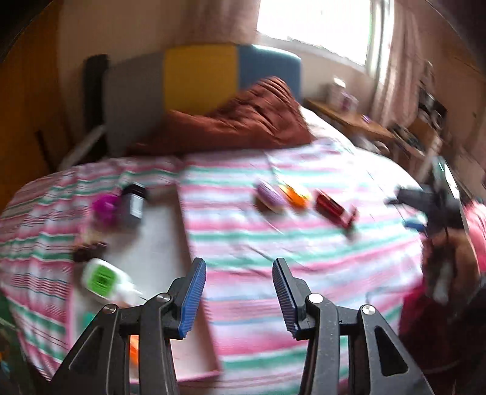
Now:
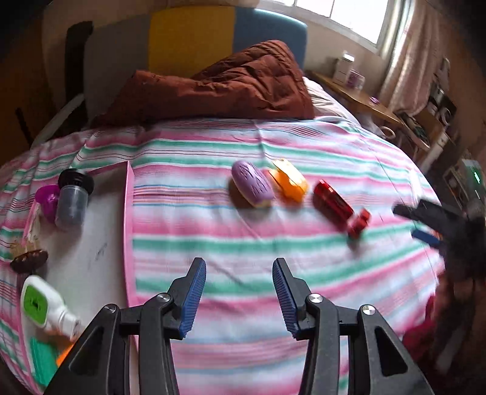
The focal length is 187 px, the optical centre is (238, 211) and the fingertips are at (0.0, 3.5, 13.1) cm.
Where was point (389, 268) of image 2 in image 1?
[381, 250]
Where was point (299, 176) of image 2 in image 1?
[303, 190]
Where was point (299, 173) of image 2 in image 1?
[303, 188]
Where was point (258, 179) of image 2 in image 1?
[274, 192]
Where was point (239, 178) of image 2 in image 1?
[260, 192]
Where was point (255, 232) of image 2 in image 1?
[275, 227]
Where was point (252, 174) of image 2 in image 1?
[269, 189]
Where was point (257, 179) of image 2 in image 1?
[273, 192]
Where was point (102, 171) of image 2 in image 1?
[153, 188]
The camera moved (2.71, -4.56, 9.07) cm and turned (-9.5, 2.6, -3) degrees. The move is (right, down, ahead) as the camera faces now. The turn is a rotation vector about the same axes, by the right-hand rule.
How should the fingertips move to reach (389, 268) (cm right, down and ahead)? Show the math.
In image 1: (381, 250)
Lens distortion: too large to triangulate
Depth by eye ~ 20.2 cm
Right of the camera ~ 22.4 cm
Down from the camera ~ 8.5 cm
From the fingertips = (right, down, depth) - fingertips = (22.4, 8.5, 20.2) - (0.0, 3.5, 13.1) = (22.4, 5.0, 7.1) cm
Would closing now pinch that exact spot? no
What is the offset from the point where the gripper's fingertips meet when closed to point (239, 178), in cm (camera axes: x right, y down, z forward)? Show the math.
In image 1: (260, 192)
Lens distortion: small
With the camera's turn undone = (260, 192) rotated by (9.5, -2.6, 3) degrees = (254, 161)
Parallax in y = 161 - 178 = -17 px
Pixels from centre = 161 - 211 = -50 px
Depth = (focal length * move down - pixels from centre * move ahead) / parallax = (187 * (-4.56) - (-50) * 9.07) / (-17) = (-852.72 - (-453.5)) / (-17) = -399.22 / (-17) = 23.5 cm
Right of the camera ~ 0.1 cm
Down from the camera ~ -4.3 cm
From the fingertips = (right, down, depth) - fingertips = (0.1, -4.3, 23.5) - (0.0, 3.5, 13.1) = (0.1, -7.8, 10.4) cm
Would closing now pinch that exact spot? no
